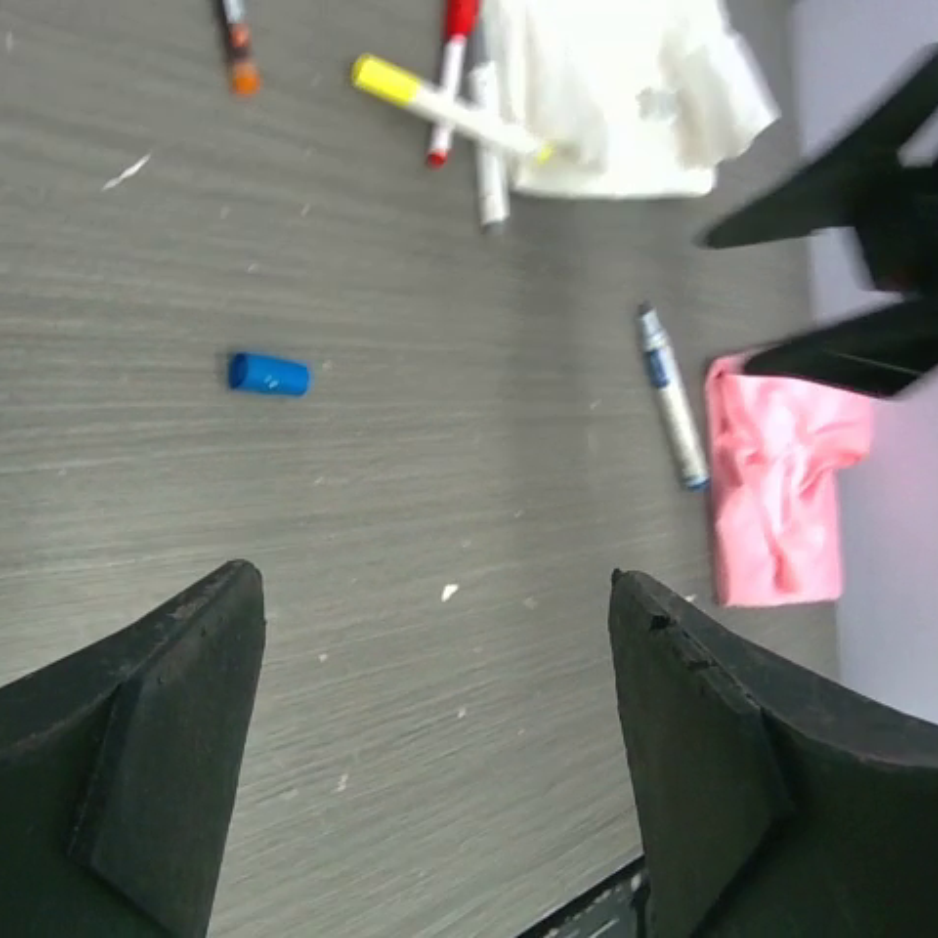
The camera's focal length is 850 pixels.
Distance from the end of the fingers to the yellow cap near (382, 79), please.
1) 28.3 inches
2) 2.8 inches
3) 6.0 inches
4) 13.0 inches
4

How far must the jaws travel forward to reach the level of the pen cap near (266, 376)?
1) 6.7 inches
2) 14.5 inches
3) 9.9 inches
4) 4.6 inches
1

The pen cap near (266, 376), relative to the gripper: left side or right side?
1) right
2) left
2

